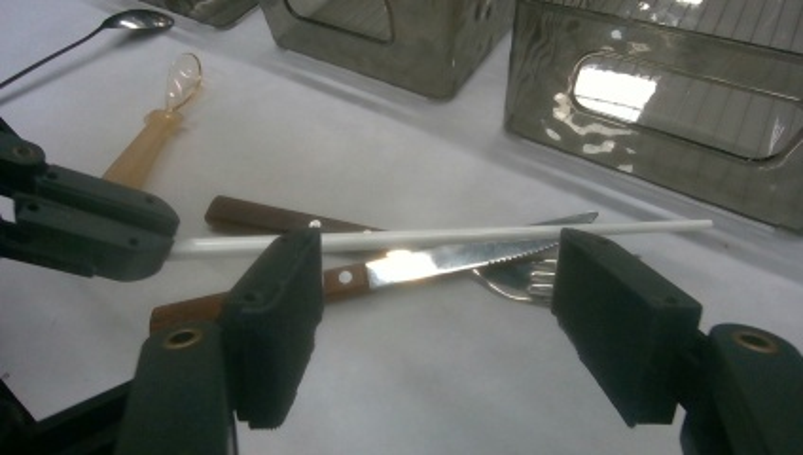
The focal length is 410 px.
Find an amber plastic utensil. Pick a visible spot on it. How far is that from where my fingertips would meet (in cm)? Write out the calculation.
Where the fingertips would meet: pixel (433, 251), depth ≈ 11.2 cm
Amber plastic utensil: pixel (129, 169), depth ≈ 23.2 cm
Ahead = object depth - fingertip depth = 23.2 - 11.2 = 12.0 cm
Right of the fingertips ≈ -16.3 cm
Down from the fingertips ≈ -3.9 cm
Total distance = √(ahead² + right² + down²) = √(12.0² + (-16.3)² + (-3.9)²) = 20.6 cm
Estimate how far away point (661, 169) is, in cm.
19.2
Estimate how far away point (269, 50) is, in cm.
30.5
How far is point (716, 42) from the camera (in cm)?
14.3
